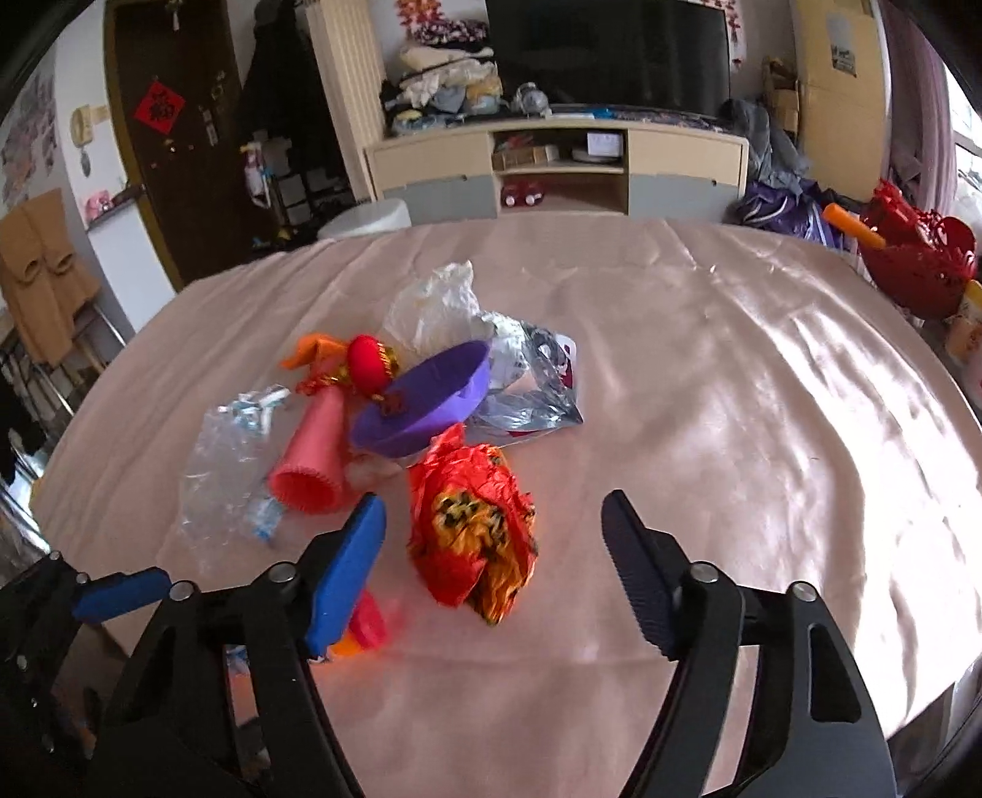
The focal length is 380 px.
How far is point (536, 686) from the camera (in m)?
0.10
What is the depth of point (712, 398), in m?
0.18
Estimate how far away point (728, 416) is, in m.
0.17
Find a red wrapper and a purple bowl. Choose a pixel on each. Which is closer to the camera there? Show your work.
Red wrapper: at (485, 574), depth ≈ 10.8 cm
Purple bowl: at (455, 375), depth ≈ 16.6 cm
Comparison: 10.8 < 16.6
Closer: red wrapper
